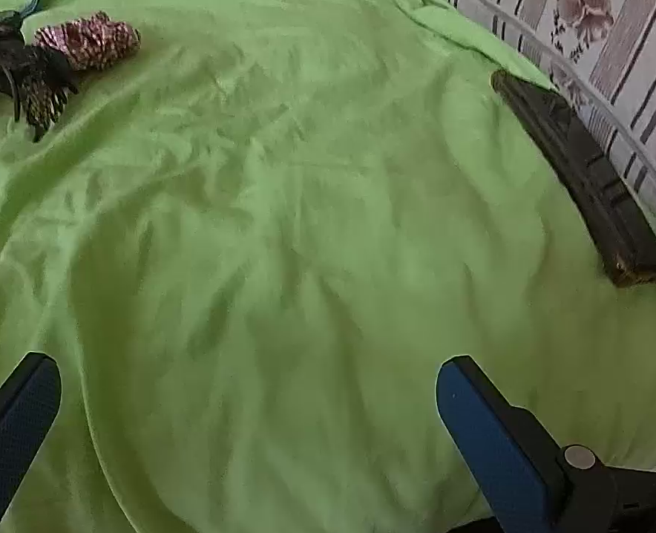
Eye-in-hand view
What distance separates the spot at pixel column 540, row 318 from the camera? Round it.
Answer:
Roughly 17 centimeters from the viewpoint.
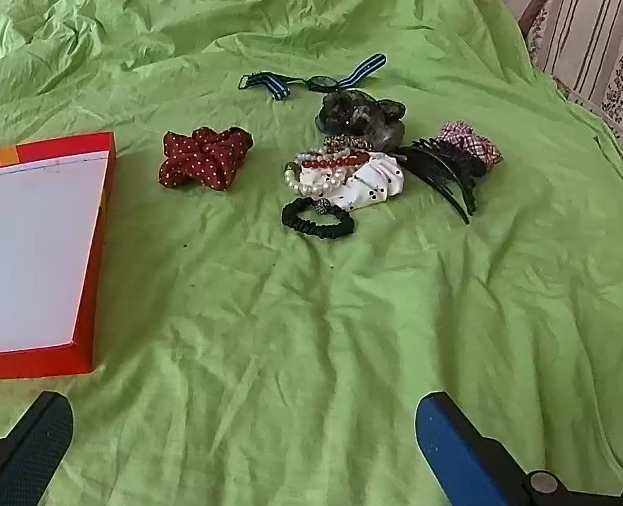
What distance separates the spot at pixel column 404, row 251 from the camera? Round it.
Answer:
Roughly 32 centimeters from the viewpoint.
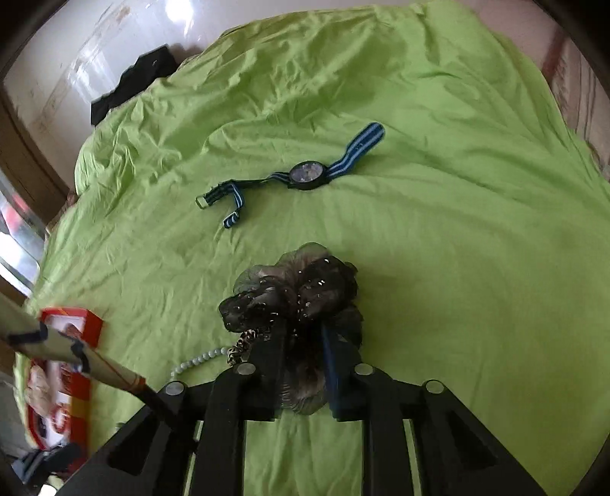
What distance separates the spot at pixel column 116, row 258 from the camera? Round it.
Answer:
Roughly 26 centimeters from the viewpoint.
